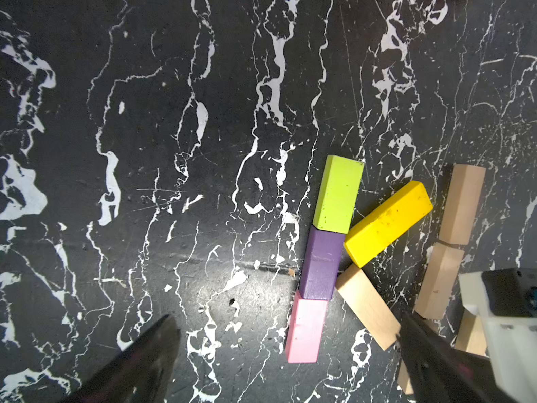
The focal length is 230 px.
- What length does the lime-green rectangular block @ x=343, y=170 have (centimetres)? A rough figure will do.
- Approx. 6 centimetres
- Determine the length of the yellow block @ x=406, y=207. Report lengths in centimetres. A rough figure will do.
- Approx. 9 centimetres
- Does the yellow block @ x=406, y=207 fit in 1 centimetre of space side to side? Answer yes or no.
- No
- What width must the gripper clear to close on the lime-green rectangular block @ x=343, y=170 (centimetres)? A rough figure will do.
- Approx. 3 centimetres
- Along the viewing direction, how far away is the yellow block @ x=406, y=207 (centimetres)? A rough figure will do.
- Approx. 21 centimetres
- At what distance from the camera does the lime-green rectangular block @ x=343, y=170 appear (centimetres)? A rough figure will do.
- Approx. 19 centimetres
